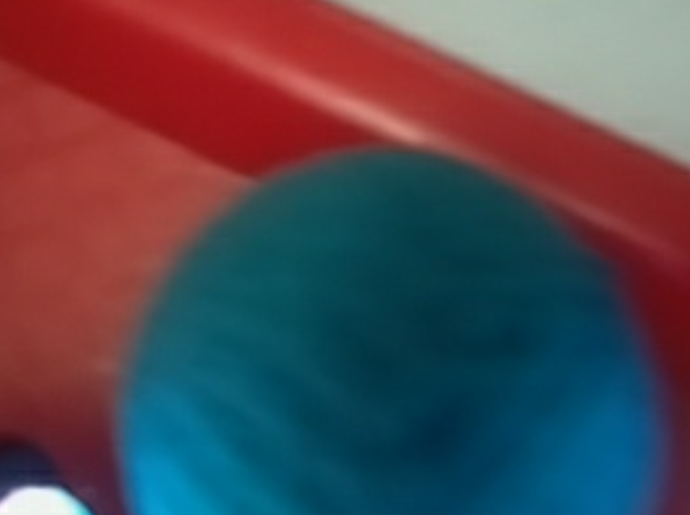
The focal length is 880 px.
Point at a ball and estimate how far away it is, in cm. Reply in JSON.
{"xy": [395, 400], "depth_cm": 5.3}
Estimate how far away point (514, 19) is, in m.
0.105
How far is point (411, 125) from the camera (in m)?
0.080
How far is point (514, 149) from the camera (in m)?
0.080
